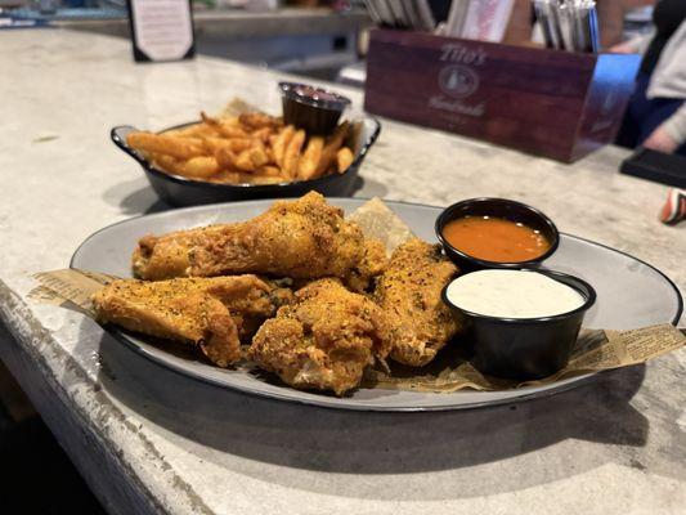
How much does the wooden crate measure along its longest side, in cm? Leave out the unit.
24.6
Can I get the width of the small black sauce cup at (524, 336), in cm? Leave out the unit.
6.7
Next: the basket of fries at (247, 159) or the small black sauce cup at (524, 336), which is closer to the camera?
small black sauce cup
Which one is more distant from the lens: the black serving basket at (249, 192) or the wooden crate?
wooden crate
